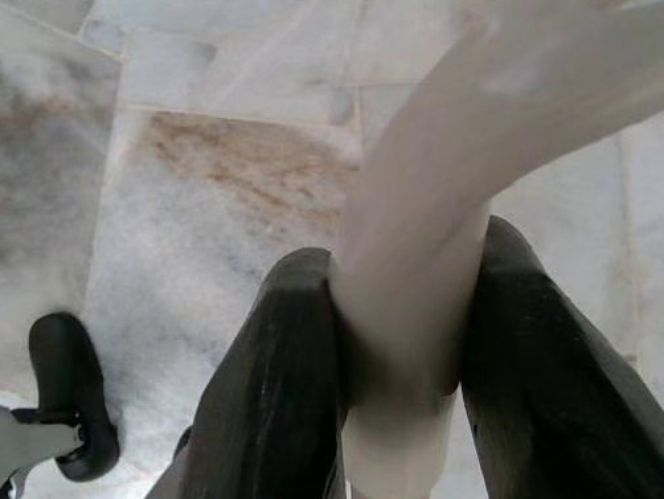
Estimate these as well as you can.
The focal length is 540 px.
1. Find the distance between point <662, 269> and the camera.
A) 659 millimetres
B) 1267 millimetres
A
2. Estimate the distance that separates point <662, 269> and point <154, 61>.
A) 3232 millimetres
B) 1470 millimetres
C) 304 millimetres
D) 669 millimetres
D
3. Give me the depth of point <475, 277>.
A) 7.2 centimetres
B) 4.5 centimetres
A
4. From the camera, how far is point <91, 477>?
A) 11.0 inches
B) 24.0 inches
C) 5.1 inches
B
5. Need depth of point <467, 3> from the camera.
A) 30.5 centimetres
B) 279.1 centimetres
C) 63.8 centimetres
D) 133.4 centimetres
C
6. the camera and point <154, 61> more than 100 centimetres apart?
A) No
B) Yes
A
